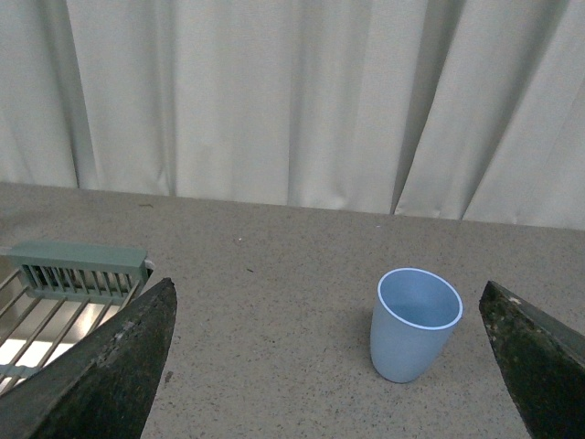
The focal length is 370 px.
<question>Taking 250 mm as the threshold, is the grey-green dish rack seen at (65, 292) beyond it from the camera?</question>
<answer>yes</answer>
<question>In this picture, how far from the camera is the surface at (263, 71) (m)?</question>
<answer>The depth is 0.535 m.</answer>
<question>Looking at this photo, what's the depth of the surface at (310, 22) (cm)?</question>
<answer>The camera is 50.6 cm from the surface at (310, 22).</answer>
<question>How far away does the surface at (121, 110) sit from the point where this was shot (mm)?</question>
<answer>Approximately 582 mm.</answer>
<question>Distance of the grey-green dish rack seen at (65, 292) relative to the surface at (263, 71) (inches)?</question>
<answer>16.4 in or so.</answer>
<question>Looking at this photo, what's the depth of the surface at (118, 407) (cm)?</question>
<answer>Roughly 7.3 cm.</answer>
